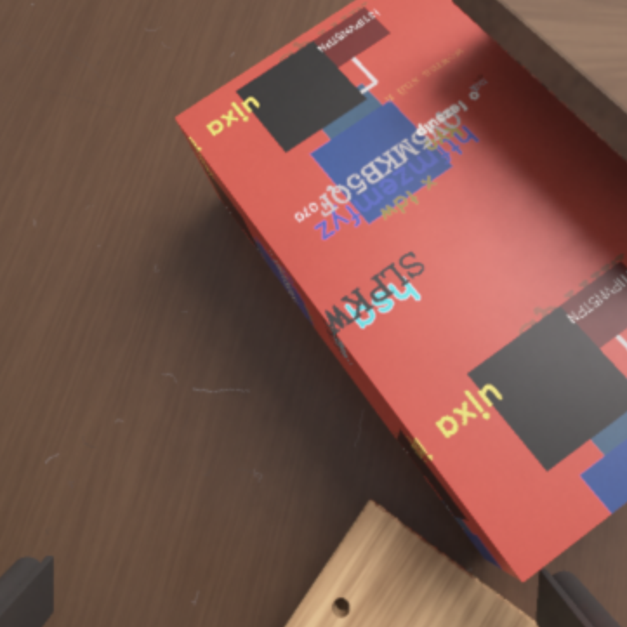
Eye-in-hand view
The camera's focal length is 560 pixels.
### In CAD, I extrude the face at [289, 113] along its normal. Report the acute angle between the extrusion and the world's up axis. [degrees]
0

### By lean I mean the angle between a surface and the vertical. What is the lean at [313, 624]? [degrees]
90

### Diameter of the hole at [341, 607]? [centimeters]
0.4

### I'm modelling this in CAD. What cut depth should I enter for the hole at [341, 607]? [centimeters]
0.9

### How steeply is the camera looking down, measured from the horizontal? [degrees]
71

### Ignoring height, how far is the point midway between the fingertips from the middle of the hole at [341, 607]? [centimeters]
1.0

